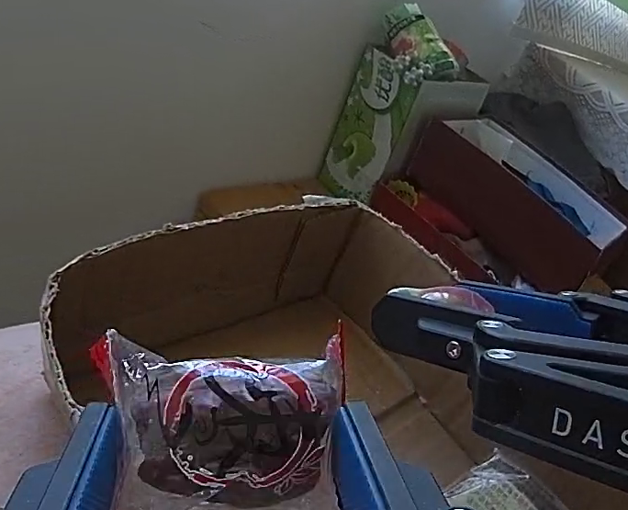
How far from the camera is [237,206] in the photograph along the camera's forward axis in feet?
2.63

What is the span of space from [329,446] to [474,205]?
27.64 inches

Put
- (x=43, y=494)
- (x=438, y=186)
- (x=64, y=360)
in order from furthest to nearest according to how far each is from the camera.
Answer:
(x=438, y=186)
(x=64, y=360)
(x=43, y=494)

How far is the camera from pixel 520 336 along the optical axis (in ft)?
0.42

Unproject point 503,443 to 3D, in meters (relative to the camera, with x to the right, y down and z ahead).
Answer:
(0.040, 0.038, 0.108)

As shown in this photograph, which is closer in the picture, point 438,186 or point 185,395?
point 185,395

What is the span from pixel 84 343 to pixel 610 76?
1.26 meters

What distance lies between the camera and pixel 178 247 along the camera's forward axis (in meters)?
0.22

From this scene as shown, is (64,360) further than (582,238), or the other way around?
(582,238)

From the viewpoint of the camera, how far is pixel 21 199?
605 mm

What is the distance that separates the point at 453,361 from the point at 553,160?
85.7 cm

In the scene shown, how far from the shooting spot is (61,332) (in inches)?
7.64

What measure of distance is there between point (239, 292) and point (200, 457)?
0.15 metres

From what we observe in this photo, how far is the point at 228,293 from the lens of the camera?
10.08 inches

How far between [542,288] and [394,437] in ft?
1.80

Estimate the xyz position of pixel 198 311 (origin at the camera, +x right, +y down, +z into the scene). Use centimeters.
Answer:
(-5.1, 2.5, 24.8)

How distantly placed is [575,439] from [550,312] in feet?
0.30

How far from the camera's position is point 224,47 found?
2.144 feet

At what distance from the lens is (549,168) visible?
0.83 m

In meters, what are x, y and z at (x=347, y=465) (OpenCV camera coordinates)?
(0.007, 0.041, 0.105)

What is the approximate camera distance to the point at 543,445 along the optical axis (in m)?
0.10

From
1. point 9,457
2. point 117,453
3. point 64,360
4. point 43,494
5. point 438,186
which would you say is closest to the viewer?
point 43,494

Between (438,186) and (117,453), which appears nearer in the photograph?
(117,453)
